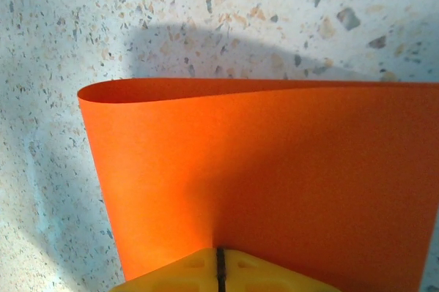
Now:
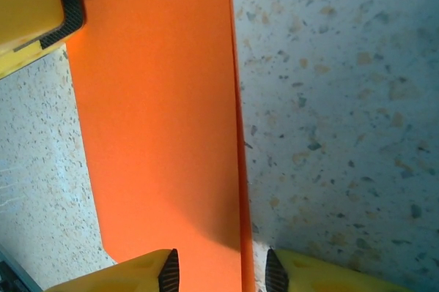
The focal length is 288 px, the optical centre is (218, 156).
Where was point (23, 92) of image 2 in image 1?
[40, 219]
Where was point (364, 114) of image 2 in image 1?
out of view
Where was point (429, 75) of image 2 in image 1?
out of view
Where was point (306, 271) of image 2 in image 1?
on the gripper
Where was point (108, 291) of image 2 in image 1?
on the gripper
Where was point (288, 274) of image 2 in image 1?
on the gripper
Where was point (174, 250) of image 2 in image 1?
on the gripper
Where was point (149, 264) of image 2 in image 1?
on the gripper
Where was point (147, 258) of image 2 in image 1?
on the gripper
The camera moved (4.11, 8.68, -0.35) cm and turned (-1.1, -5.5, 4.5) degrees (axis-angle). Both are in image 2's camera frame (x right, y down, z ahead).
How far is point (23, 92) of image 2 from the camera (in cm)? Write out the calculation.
In image 1: (40, 219)
Lens distortion: small
Corrected for the turn = (40, 219) rotated by (1.1, 5.5, -4.5) degrees = (82, 222)
Shift in y = 222 − 92 = 130 px
Pixels from centre = 222 − 156 = 66 px
Depth = (focal length × move down − pixels from centre × move ahead) / shift = (288 × 8.68 − 66 × (-0.35)) / 130 = (2499.84 − (-23.1)) / 130 = 2522.94 / 130 = 19.4 cm
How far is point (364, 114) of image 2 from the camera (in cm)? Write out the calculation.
In image 1: out of view, so can't triangulate
Depth ≈ 6.4 cm
